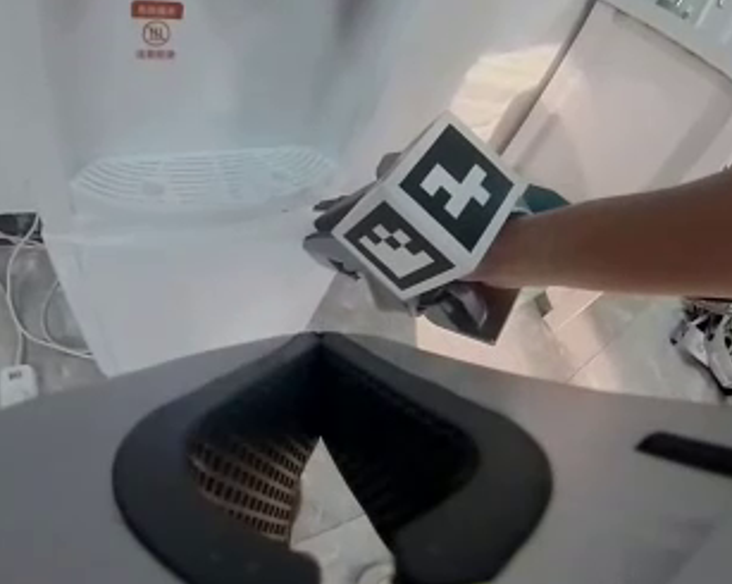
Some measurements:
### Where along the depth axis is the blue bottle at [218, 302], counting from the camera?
There isn't a blue bottle in this view.

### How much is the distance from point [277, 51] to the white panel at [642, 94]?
The distance is about 0.867 meters.

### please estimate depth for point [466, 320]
The depth is 0.292 meters.

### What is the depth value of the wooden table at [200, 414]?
I can't see the wooden table here.

